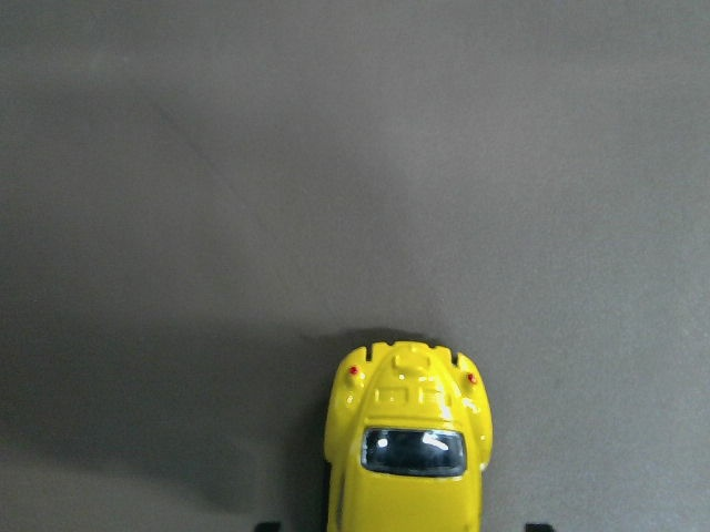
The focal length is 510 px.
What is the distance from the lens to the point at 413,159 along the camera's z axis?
0.152 m

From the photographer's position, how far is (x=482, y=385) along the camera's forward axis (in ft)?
0.477

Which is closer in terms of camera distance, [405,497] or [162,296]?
[405,497]

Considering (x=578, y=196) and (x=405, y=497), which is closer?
(x=405, y=497)

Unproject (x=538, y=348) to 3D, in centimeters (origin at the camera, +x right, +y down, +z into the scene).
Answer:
(5.6, 2.6, 15.9)

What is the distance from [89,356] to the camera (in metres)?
0.162

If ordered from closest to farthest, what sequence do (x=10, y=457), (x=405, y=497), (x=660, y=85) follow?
(x=405, y=497) → (x=660, y=85) → (x=10, y=457)

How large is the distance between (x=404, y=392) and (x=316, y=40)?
10.2 centimetres

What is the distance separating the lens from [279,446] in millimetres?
165

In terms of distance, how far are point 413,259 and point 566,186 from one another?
0.050 metres

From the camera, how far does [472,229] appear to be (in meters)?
0.154

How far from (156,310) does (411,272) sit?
0.080m

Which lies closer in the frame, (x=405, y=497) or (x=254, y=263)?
(x=405, y=497)

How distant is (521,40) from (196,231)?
110 millimetres

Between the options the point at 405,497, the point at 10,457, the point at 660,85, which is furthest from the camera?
the point at 10,457

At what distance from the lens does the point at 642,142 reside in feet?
0.491

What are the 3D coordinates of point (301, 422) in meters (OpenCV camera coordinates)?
(-0.018, 0.051, 0.164)

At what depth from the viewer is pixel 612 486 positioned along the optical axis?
0.539 feet

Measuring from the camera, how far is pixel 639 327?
157 millimetres

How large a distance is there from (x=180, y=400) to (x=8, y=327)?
0.193 ft

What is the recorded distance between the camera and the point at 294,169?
15.3 centimetres

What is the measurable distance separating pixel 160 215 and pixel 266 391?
0.064 metres

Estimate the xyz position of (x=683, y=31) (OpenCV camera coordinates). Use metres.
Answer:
(0.093, -0.066, 0.145)
